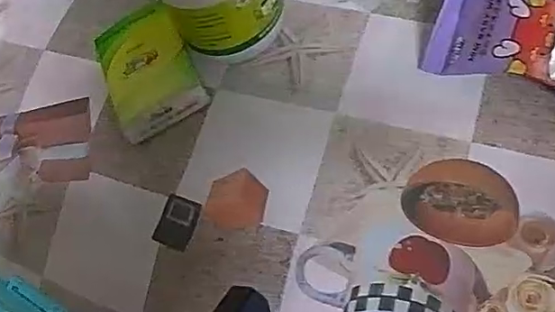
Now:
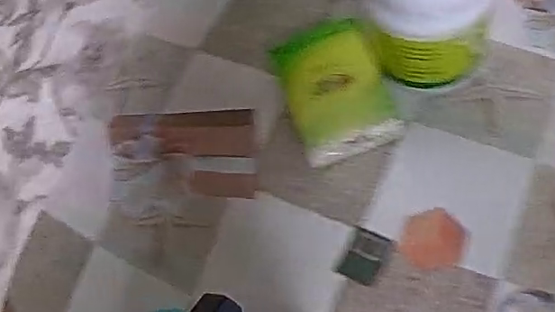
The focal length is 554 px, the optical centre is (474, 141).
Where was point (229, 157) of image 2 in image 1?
[69, 144]
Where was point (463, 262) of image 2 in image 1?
[264, 220]
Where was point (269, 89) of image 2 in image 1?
[99, 77]
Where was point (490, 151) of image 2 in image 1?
[291, 109]
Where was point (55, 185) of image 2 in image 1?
out of view
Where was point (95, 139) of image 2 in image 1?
out of view
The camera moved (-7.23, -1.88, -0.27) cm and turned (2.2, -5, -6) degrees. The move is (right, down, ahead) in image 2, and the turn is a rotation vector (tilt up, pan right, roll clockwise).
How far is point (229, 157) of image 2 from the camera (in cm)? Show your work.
Match in image 1: (69, 144)
Lens distortion: too large to triangulate
Depth ≈ 25.9 cm
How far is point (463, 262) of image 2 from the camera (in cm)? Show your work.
Match in image 1: (264, 220)
Lens distortion: too large to triangulate
Depth ≈ 24.4 cm
